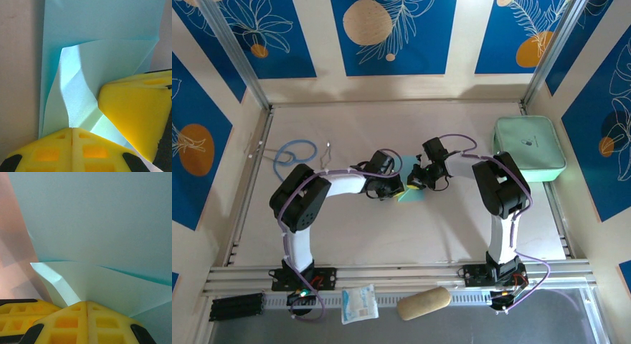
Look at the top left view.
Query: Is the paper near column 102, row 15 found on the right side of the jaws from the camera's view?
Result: yep
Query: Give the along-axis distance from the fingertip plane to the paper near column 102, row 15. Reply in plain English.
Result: Looking down the gripper's axis, the fingertips are behind the paper near column 102, row 15 by 17 millimeters.
